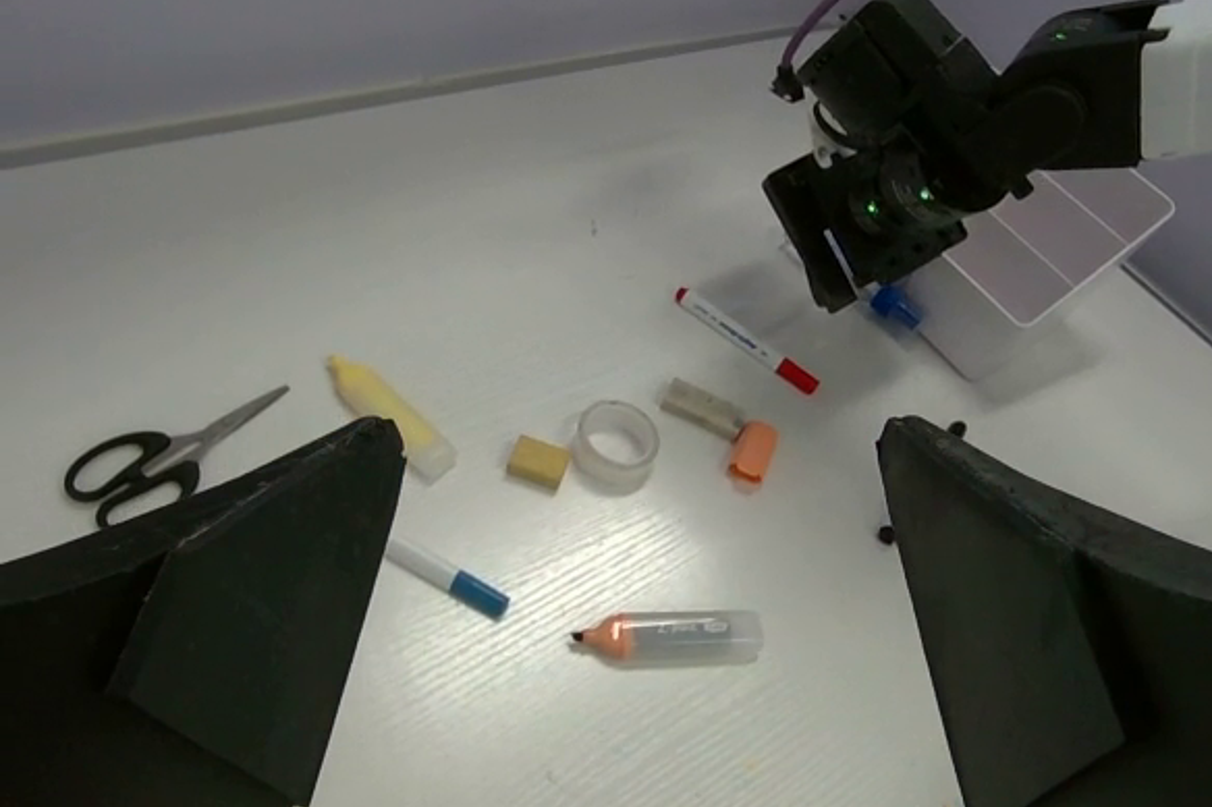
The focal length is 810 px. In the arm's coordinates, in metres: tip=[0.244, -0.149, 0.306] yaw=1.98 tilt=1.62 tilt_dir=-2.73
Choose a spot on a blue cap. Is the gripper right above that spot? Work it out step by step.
Blue cap: at (467, 590)
Where the gripper would land: (513, 805)
Offset right in the image ≈ -0.035 m
Offset up in the image ≈ 0.097 m
Image right, in the arm's axes = (cos(yaw), sin(yaw)) = (cos(1.98), sin(1.98)) = (-0.398, 0.917)
Image up, in the arm's axes = (-sin(yaw), cos(yaw)) = (-0.917, -0.398)
Move = offset right × image right + offset up × image up = -0.035 × (-0.398, 0.917) + 0.097 × (-0.917, -0.398) = (-0.075, -0.071) m
Target = tip + move = (0.244, -0.149) + (-0.075, -0.071) = (0.169, -0.220) m
Length of the move = √((-0.075)² + (-0.071)²) = 0.103 m
Lined up (within 0.02 m)? 0.103 ≥ 0.02, so no
